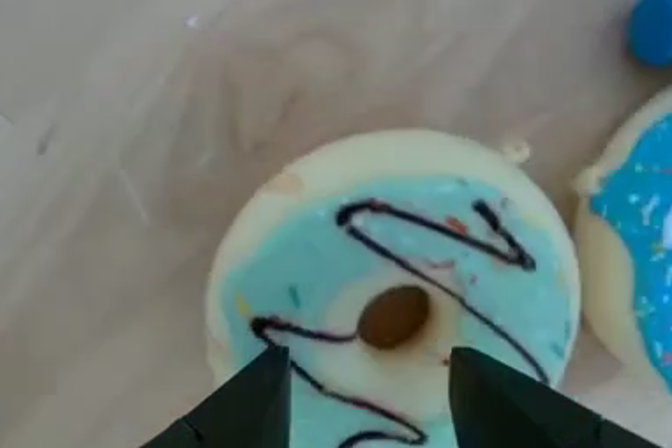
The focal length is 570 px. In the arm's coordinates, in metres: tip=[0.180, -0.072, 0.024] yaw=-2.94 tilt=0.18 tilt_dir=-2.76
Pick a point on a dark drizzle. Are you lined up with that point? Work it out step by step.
Dark drizzle: at (512, 253)
Where the gripper would land: (352, 339)
Offset right in the image ≈ 0.034 m
Offset up in the image ≈ 0.018 m
Image right, in the arm's axes = (cos(yaw), sin(yaw)) = (cos(-2.94), sin(-2.94)) = (-0.980, -0.200)
Image up, in the arm's axes = (-sin(yaw), cos(yaw)) = (0.200, -0.980)
Move = offset right × image right + offset up × image up = 0.034 × (-0.980, -0.200) + 0.018 × (0.200, -0.980) = (-0.030, -0.024) m
Target = tip + move = (0.180, -0.072) + (-0.030, -0.024) = (0.150, -0.096) m
Length of the move = √((-0.030)² + (-0.024)²) = 0.038 m
Lined up (within 0.02 m)? 0.038 ≥ 0.02, so no
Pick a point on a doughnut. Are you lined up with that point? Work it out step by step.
Doughnut: at (399, 258)
Where the gripper would land: (352, 339)
Offset right in the image ≈ 0.010 m
Offset up in the image ≈ 0.017 m
Image right, in the arm's axes = (cos(yaw), sin(yaw)) = (cos(-2.94), sin(-2.94)) = (-0.980, -0.200)
Image up, in the arm's axes = (-sin(yaw), cos(yaw)) = (0.200, -0.980)
Move = offset right × image right + offset up × image up = 0.010 × (-0.980, -0.200) + 0.017 × (0.200, -0.980) = (-0.006, -0.019) m
Target = tip + move = (0.180, -0.072) + (-0.006, -0.019) = (0.174, -0.091) m
Length of the move = √((-0.006)² + (-0.019)²) = 0.01992 m
Lined up (within 0.02 m)? 0.01992 < 0.02, so yes
